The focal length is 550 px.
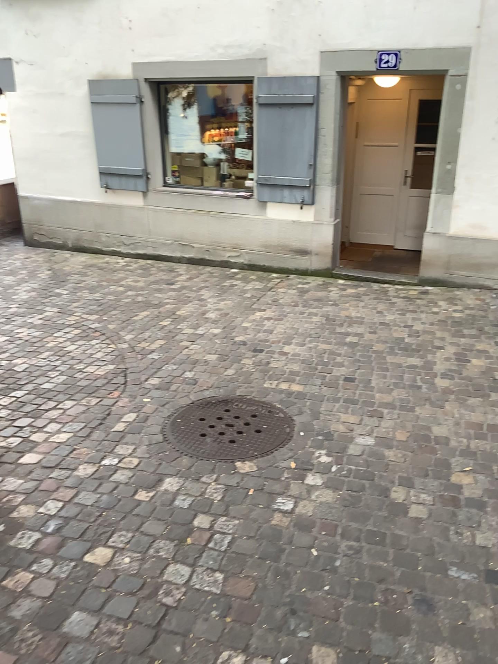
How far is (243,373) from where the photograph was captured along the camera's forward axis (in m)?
3.78

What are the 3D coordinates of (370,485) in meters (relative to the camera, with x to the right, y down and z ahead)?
(0.57, 0.74, 2.54)

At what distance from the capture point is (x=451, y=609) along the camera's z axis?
185cm

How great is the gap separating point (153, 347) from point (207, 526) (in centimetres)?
217

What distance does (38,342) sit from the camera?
179 inches

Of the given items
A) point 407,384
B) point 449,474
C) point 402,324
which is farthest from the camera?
point 402,324

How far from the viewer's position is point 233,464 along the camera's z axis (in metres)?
2.74

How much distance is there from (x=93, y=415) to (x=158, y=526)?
1.17 meters

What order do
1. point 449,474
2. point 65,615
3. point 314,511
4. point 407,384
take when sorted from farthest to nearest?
1. point 407,384
2. point 449,474
3. point 314,511
4. point 65,615

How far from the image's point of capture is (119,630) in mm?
1810

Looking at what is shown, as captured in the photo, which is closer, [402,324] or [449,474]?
[449,474]

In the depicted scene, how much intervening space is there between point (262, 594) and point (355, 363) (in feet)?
7.09

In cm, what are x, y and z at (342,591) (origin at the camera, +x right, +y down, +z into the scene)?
(33, 94, 193)

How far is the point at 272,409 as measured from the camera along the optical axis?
3.28 meters

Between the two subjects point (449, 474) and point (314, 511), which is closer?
point (314, 511)

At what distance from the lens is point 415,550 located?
212 centimetres

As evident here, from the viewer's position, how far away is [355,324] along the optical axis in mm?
4602

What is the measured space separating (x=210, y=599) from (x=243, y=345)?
2476mm

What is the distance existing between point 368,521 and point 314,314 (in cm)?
277

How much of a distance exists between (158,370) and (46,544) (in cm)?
176

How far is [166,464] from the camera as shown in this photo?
2750mm

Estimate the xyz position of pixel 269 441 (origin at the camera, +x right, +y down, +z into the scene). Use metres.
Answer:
(0.12, 0.62, 2.95)

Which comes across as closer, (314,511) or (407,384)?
(314,511)
